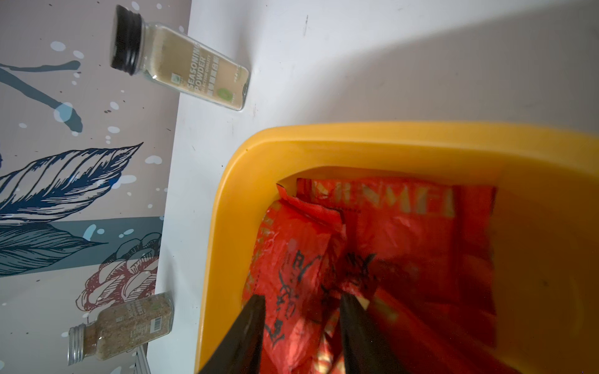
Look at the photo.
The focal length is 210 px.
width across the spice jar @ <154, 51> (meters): 0.040
